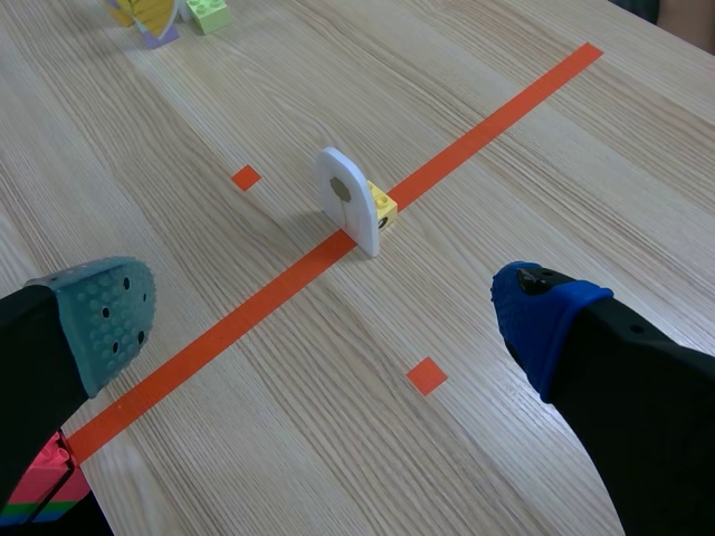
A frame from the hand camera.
**What's the z-distance of the spot at pixel (x=531, y=430) from the camera?
[1] 7.7 in
[2] 15.1 in
[3] 21.1 in
[4] 10.7 in**
4

**In this image, which is closer: the spot at pixel (x=375, y=461) or the spot at pixel (x=559, y=61)?
[1] the spot at pixel (x=559, y=61)
[2] the spot at pixel (x=375, y=461)**
2

**From the camera, how far is the spot at pixel (x=584, y=106)?
[1] 21.3 in
[2] 14.9 in
[3] 43.3 in
[4] 30.3 in**
2

